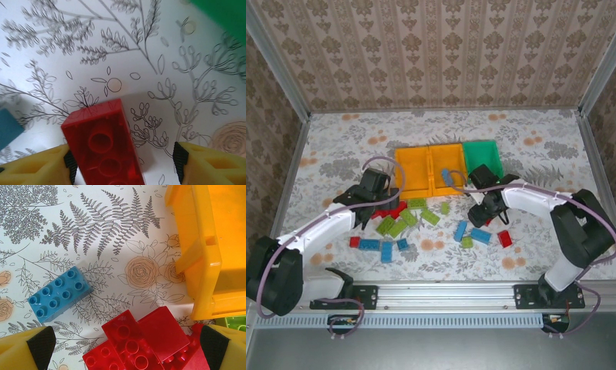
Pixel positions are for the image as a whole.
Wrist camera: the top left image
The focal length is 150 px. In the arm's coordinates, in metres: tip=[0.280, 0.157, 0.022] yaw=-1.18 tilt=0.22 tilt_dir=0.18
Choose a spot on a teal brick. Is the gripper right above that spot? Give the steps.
Teal brick: pixel (7, 127)
Where the gripper would land: (126, 149)
Error right in the picture ≈ -0.070 m
Error up in the picture ≈ 0.016 m
Picture right, in the arm's axes = (cos(yaw), sin(yaw)) = (cos(-1.18), sin(-1.18)) = (0.381, -0.925)
Picture up, in the arm's axes = (-sin(yaw), cos(yaw)) = (0.925, 0.381)
Move = error right · picture right + error up · picture up = -0.070 · (0.381, -0.925) + 0.016 · (0.925, 0.381) = (-0.012, 0.071) m
Target = tip + move = (0.280, 0.157) + (-0.012, 0.071) = (0.268, 0.228) m
Length of the move = √((-0.012)² + 0.071²) = 0.072 m
Lined up (within 0.02 m)? 0.072 ≥ 0.02, so no
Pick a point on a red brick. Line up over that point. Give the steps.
Red brick: pixel (100, 144)
Where the gripper would land: (126, 149)
Error right in the picture ≈ -0.014 m
Error up in the picture ≈ 0.010 m
Picture right, in the arm's axes = (cos(yaw), sin(yaw)) = (cos(-1.18), sin(-1.18)) = (0.381, -0.925)
Picture up, in the arm's axes = (-sin(yaw), cos(yaw)) = (0.925, 0.381)
Move = error right · picture right + error up · picture up = -0.014 · (0.381, -0.925) + 0.010 · (0.925, 0.381) = (0.004, 0.017) m
Target = tip + move = (0.280, 0.157) + (0.004, 0.017) = (0.284, 0.174) m
Length of the move = √(0.004² + 0.017²) = 0.017 m
Lined up already (within 0.02 m)? 0.017 < 0.02, so yes
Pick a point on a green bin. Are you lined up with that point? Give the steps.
Green bin: pixel (226, 15)
Where the gripper would land: (126, 149)
Error right in the picture ≈ 0.059 m
Error up in the picture ≈ 0.078 m
Picture right, in the arm's axes = (cos(yaw), sin(yaw)) = (cos(-1.18), sin(-1.18)) = (0.381, -0.925)
Picture up, in the arm's axes = (-sin(yaw), cos(yaw)) = (0.925, 0.381)
Move = error right · picture right + error up · picture up = 0.059 · (0.381, -0.925) + 0.078 · (0.925, 0.381) = (0.095, -0.025) m
Target = tip + move = (0.280, 0.157) + (0.095, -0.025) = (0.375, 0.132) m
Length of the move = √(0.095² + (-0.025)²) = 0.098 m
Lined up (within 0.02 m)? 0.098 ≥ 0.02, so no
